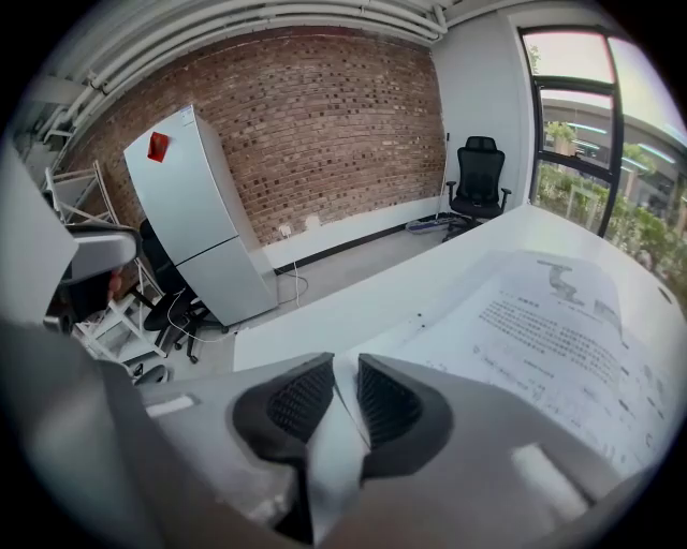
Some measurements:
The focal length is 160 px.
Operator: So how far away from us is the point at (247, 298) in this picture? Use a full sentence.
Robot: The camera sees the point at (247, 298) at a depth of 1.14 meters.
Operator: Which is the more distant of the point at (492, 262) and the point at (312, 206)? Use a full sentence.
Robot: Between the point at (492, 262) and the point at (312, 206), the more distant from the lens is the point at (312, 206).
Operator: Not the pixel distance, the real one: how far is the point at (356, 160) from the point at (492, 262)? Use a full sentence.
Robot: distance from the point at (356, 160) to the point at (492, 262) is roughly 1.75 meters
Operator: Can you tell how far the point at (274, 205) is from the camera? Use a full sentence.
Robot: Relative to the camera, the point at (274, 205) sits at a depth of 1.42 meters.
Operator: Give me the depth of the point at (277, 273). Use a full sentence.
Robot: The z-distance from the camera to the point at (277, 273) is 1.77 meters.
